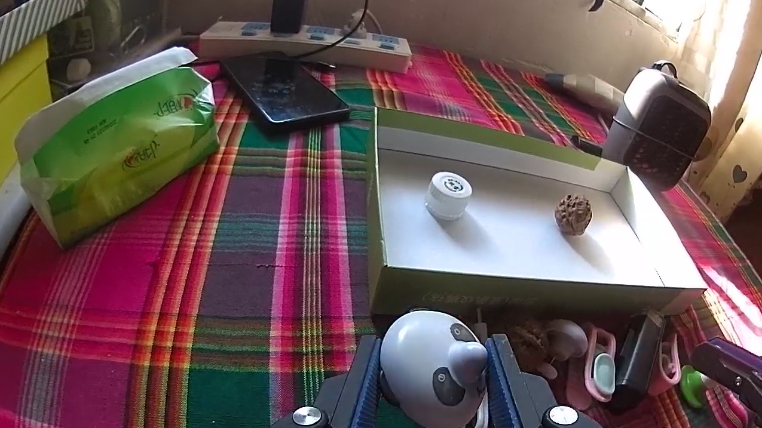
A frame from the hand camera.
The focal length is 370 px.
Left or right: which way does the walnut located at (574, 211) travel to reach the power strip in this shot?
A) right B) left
B)

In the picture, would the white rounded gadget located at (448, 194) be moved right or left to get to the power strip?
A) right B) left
B)

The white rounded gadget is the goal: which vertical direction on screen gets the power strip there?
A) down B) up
A)

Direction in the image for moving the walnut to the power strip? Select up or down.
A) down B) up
B)

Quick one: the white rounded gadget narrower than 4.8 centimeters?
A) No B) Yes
B)

